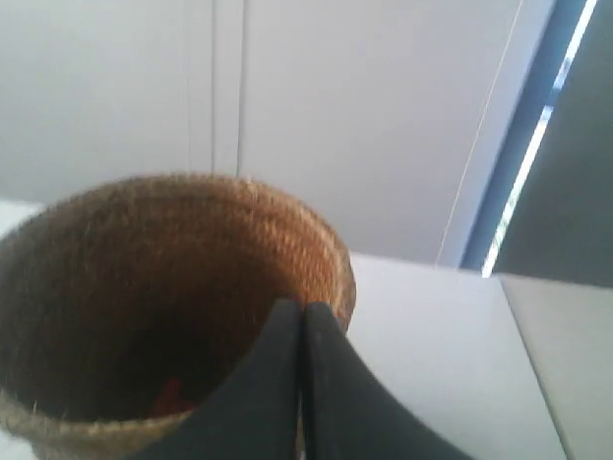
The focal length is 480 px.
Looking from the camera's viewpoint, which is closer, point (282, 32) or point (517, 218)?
point (282, 32)

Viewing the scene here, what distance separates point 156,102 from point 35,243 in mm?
697

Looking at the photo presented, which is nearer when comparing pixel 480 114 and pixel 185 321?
pixel 185 321

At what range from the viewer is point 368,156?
3.484ft

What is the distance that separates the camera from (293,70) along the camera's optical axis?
0.953 meters

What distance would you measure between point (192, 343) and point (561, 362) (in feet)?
1.484

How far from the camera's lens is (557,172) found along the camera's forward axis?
95.9 centimetres

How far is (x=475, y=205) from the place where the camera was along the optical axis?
3.695ft

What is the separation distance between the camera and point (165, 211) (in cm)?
44.7

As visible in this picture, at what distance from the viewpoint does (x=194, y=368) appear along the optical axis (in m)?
0.530

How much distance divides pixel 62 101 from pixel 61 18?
17.5cm

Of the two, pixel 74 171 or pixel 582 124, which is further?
pixel 74 171

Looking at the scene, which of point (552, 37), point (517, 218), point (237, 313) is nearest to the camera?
point (237, 313)

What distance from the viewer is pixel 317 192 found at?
1119 millimetres

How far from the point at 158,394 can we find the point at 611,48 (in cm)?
86.6

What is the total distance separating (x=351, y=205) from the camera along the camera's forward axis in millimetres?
1137

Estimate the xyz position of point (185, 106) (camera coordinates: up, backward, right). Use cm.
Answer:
(25.8, -100.6, -25.3)

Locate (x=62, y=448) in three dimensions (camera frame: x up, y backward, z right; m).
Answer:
(-0.103, -0.235, -0.115)

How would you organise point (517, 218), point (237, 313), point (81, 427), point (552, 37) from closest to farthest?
point (81, 427) → point (237, 313) → point (552, 37) → point (517, 218)

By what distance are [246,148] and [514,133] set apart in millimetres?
567

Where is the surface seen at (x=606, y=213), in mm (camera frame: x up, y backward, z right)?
(34, -967, 589)

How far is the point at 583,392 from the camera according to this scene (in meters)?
0.586

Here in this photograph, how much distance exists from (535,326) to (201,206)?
0.490m
